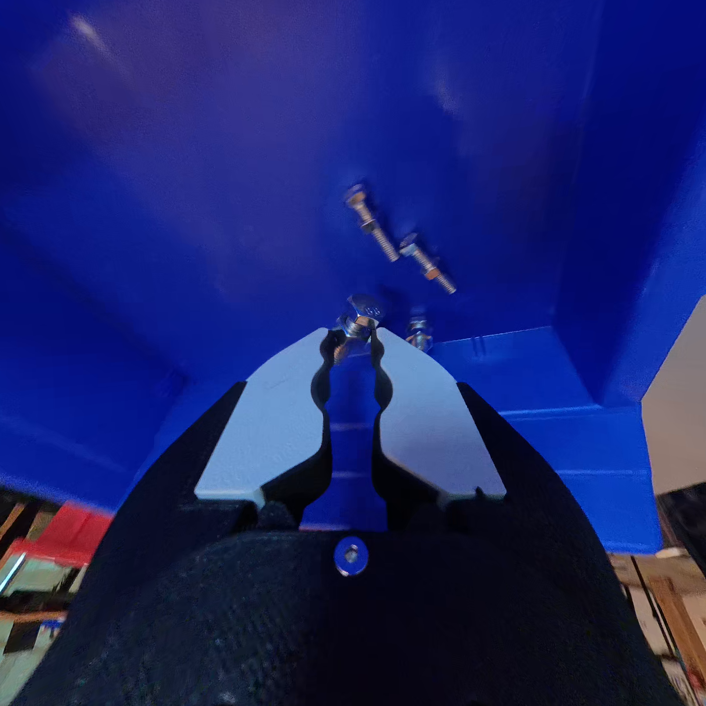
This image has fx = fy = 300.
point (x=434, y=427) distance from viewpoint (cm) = 7.9
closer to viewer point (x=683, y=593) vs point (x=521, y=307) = point (x=521, y=307)
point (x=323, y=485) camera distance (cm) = 7.5
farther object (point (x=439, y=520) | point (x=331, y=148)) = point (x=331, y=148)
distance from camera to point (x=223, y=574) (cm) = 4.7
